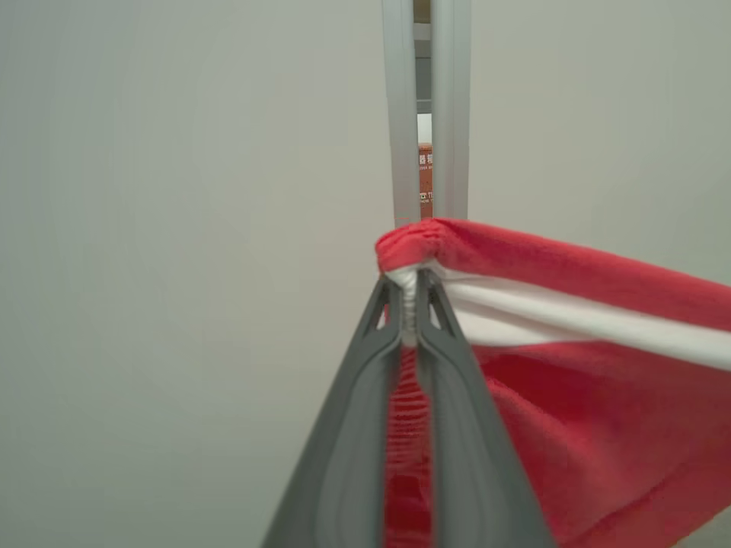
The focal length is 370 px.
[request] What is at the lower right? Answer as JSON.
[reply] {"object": "red and white cloth"}
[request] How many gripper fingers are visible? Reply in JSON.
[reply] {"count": 2}
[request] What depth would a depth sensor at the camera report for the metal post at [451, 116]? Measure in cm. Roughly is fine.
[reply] 37
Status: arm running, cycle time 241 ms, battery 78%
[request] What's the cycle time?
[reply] 241 ms
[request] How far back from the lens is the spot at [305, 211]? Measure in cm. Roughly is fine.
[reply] 38
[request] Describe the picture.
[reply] A grey two-fingered gripper pinches a red cloth with a white stripe in front of pale panels with a narrow gap between them.
